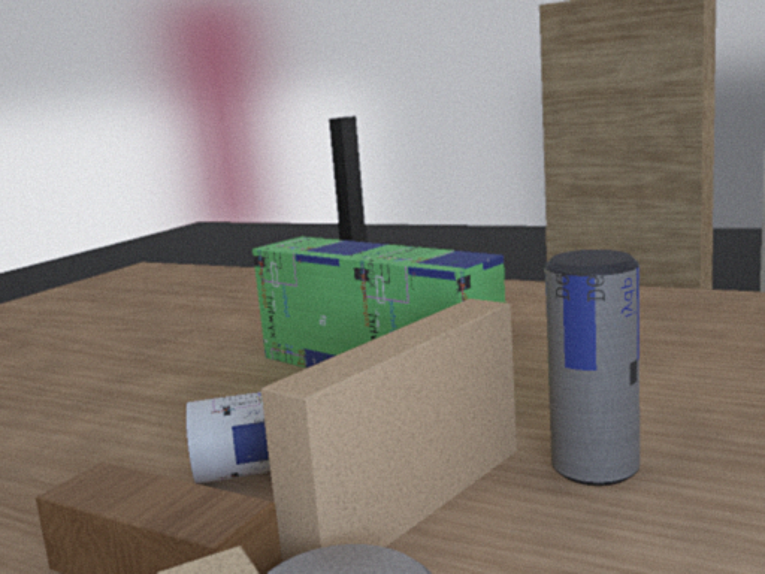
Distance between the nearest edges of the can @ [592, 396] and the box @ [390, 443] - 1.1 inches
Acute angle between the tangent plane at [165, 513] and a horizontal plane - 0 degrees
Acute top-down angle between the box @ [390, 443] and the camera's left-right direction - 50 degrees
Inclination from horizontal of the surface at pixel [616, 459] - 90 degrees
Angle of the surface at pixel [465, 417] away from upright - 0 degrees
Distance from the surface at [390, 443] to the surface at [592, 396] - 4.8 inches
